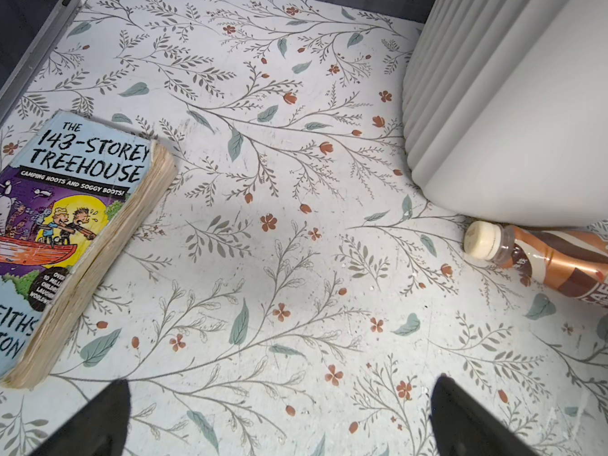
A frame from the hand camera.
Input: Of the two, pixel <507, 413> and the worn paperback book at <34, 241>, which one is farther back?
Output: Pixel <507, 413>.
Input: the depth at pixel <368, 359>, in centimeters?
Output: Approx. 26 centimeters.
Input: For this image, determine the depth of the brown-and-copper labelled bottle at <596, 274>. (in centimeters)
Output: Approx. 27 centimeters.
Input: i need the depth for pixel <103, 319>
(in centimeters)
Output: Approx. 24 centimeters.
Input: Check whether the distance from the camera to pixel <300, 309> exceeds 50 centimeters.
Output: No.
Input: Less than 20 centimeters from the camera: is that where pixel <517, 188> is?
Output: No.
